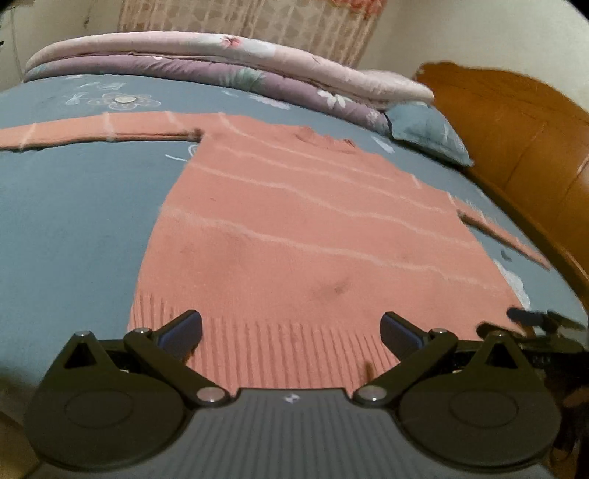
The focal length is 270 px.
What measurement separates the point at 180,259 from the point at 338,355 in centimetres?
11.6

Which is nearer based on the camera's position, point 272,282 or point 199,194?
point 272,282

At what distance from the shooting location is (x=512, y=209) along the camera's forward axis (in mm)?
765

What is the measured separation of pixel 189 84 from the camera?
2.436ft

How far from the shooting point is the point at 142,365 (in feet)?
0.24

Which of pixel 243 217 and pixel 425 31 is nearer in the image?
pixel 243 217

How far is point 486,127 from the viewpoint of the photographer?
91.9 cm

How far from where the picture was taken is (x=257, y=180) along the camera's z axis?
0.28m

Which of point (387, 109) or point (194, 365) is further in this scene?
point (387, 109)

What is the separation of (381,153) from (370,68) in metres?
2.16

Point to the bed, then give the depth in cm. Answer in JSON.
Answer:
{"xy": [74, 221], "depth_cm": 16.4}

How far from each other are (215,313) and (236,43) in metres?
0.99

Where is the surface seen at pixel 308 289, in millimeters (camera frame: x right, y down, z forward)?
(11, 28, 188)

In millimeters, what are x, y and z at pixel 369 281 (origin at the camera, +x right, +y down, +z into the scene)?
(63, 26, 216)

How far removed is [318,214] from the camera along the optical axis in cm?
26.9

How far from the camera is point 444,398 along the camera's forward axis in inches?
2.08

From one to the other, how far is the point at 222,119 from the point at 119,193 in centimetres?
30.1

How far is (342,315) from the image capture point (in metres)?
0.18
